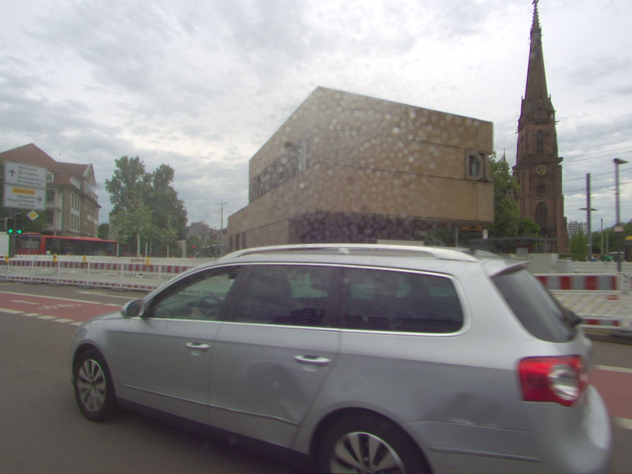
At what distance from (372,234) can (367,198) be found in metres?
4.35

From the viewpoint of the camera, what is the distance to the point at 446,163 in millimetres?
17279

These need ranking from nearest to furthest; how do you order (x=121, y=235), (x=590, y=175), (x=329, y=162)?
(x=329, y=162) < (x=590, y=175) < (x=121, y=235)

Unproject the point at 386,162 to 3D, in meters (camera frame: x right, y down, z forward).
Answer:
(2.95, -2.99, 16.10)

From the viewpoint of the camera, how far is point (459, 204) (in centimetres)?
1739

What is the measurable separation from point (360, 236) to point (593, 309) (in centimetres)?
1087

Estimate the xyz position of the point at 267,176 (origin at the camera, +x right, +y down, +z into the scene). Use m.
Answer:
(-2.77, -3.32, 22.37)

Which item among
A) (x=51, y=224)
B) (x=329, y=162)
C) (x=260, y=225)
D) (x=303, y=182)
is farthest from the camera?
(x=51, y=224)

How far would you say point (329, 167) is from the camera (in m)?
15.1

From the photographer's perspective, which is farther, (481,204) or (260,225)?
(260,225)

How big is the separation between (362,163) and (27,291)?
42.6 ft

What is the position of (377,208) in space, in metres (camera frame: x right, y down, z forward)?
(2.52, -1.12, 15.84)

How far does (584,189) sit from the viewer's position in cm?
2641

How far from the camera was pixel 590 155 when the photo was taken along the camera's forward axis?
16.3 meters

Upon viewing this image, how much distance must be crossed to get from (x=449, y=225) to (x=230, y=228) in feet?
68.8

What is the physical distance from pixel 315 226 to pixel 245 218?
35.2ft

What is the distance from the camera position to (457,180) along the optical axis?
1747 centimetres

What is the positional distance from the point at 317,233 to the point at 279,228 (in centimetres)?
218

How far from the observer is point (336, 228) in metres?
19.0

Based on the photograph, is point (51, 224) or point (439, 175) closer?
point (439, 175)

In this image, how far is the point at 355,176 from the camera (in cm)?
1555

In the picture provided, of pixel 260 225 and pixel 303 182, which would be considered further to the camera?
pixel 260 225

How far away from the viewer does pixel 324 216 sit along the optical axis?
626 inches
